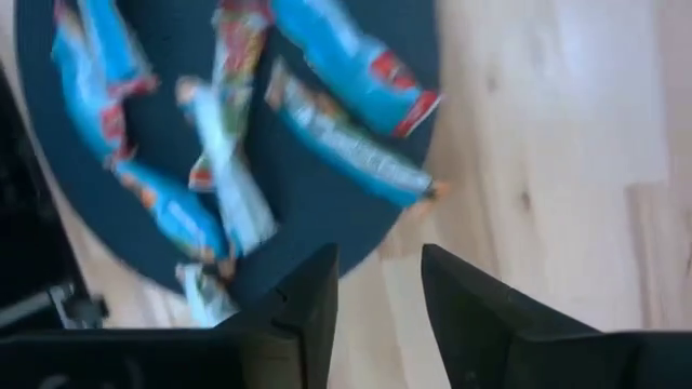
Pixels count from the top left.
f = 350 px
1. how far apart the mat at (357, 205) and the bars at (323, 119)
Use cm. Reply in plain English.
6.6 cm or so.
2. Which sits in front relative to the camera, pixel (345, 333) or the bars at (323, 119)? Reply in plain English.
The bars at (323, 119) is closer.
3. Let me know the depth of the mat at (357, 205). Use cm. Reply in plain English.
Its depth is about 25.0 cm.
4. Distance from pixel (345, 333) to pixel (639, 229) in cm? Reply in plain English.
It comes to 20.8 cm.
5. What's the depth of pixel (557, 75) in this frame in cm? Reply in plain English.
About 19.9 cm from the camera.
